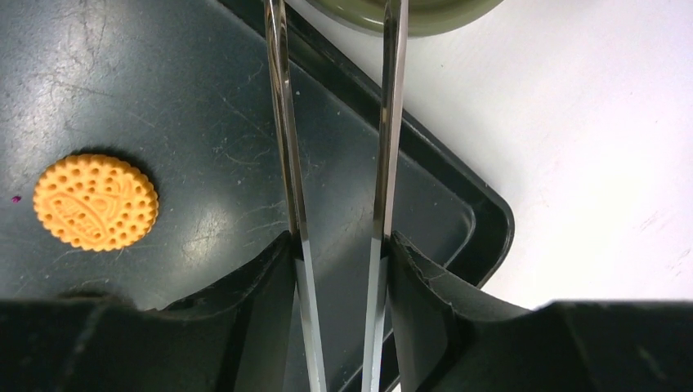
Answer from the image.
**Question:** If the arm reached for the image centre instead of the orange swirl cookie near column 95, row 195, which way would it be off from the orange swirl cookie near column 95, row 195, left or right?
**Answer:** right

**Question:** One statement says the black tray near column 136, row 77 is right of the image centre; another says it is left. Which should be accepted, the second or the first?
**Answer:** the second

